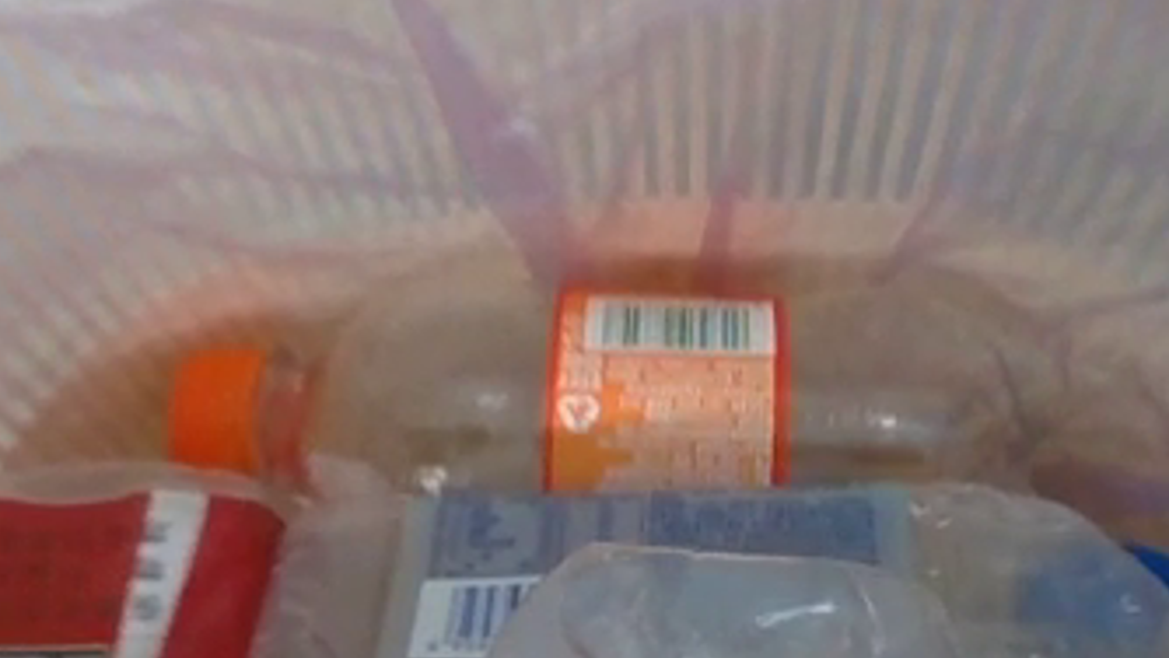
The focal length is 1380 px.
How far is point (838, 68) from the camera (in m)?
0.211
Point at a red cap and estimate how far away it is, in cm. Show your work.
Pixel: (218, 379)
Edges: (169, 405), (256, 411)
Apparent size = √((256 − 169)² + (411 − 405)²) = 87 px
Real size ≈ 1.7 cm
Distance = focal length × real size ÷ apparent size = 1380 × 1.7 ÷ 87 = 27.0 cm
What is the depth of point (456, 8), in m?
0.201
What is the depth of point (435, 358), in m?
0.268
